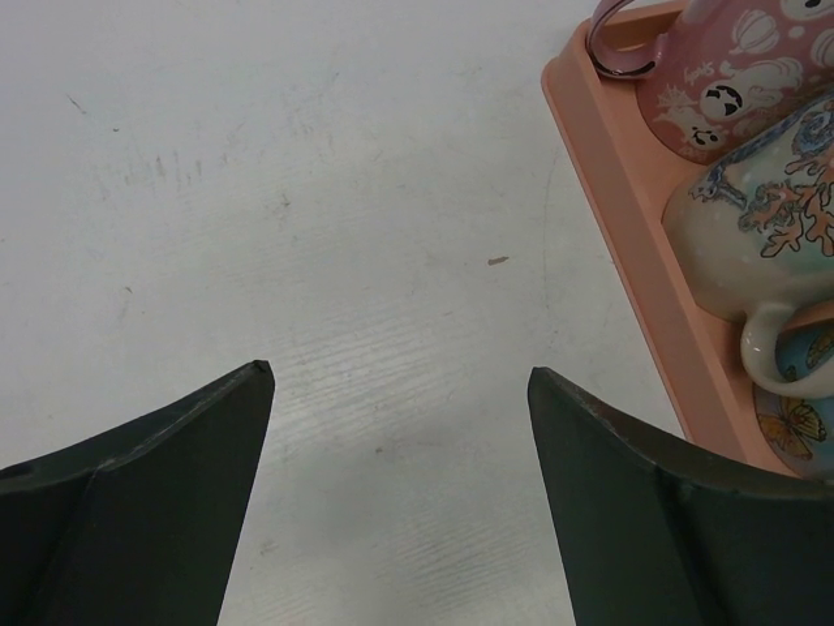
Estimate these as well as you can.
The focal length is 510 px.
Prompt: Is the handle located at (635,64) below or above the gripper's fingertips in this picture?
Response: above

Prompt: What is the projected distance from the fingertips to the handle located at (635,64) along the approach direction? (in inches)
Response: about 8.4in

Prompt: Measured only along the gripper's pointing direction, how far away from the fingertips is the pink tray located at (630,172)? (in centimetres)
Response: about 15.2cm

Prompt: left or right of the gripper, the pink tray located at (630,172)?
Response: right

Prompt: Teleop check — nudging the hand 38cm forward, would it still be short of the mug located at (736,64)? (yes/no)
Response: no

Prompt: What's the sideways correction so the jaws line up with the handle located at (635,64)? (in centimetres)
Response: right 12.7cm

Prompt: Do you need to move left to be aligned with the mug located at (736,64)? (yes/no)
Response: no

